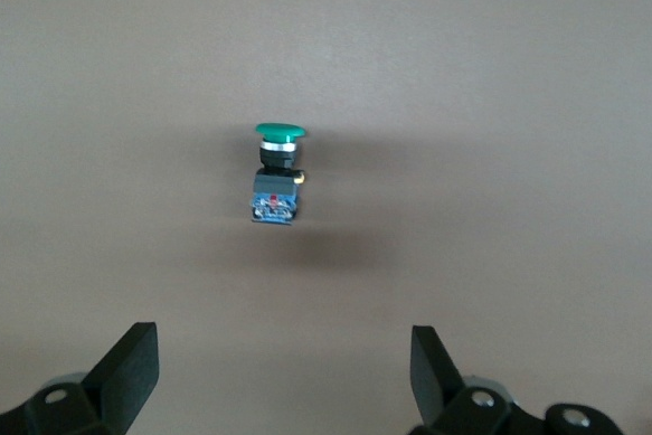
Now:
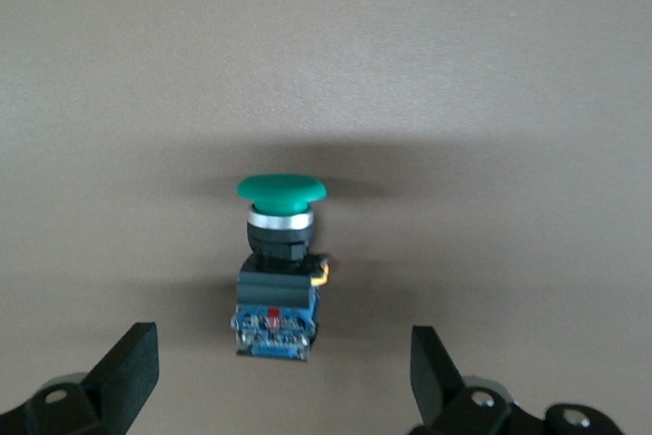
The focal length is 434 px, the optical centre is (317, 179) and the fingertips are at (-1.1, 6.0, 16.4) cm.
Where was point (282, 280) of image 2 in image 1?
[278, 179]
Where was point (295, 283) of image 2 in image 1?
[286, 181]
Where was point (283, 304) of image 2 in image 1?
[279, 193]
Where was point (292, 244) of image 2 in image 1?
[285, 159]
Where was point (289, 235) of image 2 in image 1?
[283, 154]
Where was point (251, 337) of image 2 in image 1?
[260, 211]
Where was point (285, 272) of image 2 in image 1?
[281, 175]
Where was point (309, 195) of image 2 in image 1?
[295, 132]
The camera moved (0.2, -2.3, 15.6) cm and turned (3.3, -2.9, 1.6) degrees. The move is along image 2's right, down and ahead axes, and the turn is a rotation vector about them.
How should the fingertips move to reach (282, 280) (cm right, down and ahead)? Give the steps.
Match in image 1: (278, 179)
Lens distortion: small
With the camera's turn undone = (278, 179) rotated by (-3.3, 2.9, -1.6) degrees = (300, 205)
Shift in y = 205 - 280 = -75 px
Pixels from centre = 205 - 179 = 26 px
Depth = (focal length × move down - pixels from centre × move ahead) / shift = (434 × (-2.3) - 26 × 15.6) / (-75) = (-998.2 - 405.6) / (-75) = -1403.8 / (-75) = 18.7 cm
Right of the camera = (x - centre x) × depth / focal length = (282 - 317) × 18.7 / 434 = -1.5 cm
Down from the camera = (y - centre y) × depth / focal length = (280 - 179) × 18.7 / 434 = 4.4 cm
Offset = (right, down, depth) - fingertips = (-1.5, 4.4, 18.7) - (-1.1, 6.0, 16.4) = (-0.4, -1.6, 2.3) cm
Is that point where the fingertips would close? no
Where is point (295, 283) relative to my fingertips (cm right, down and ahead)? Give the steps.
Match in image 1: (286, 181)
Lens distortion: small
With the camera's turn undone = (286, 181) rotated by (-3.3, 2.9, -1.6) degrees = (308, 207)
Shift in y = 207 - 283 = -76 px
Pixels from centre = 207 - 179 = 28 px
Depth = (focal length × move down - pixels from centre × move ahead) / shift = (434 × (-2.3) - 28 × 15.6) / (-76) = (-998.2 - 436.8) / (-76) = -1435 / (-76) = 18.9 cm
Right of the camera = (x - centre x) × depth / focal length = (295 - 317) × 18.9 / 434 = -1.0 cm
Down from the camera = (y - centre y) × depth / focal length = (283 - 179) × 18.9 / 434 = 4.5 cm
Offset = (right, down, depth) - fingertips = (-1.0, 4.5, 18.9) - (-1.1, 6.0, 16.4) = (0.1, -1.5, 2.5) cm
Is that point where the fingertips would close? no
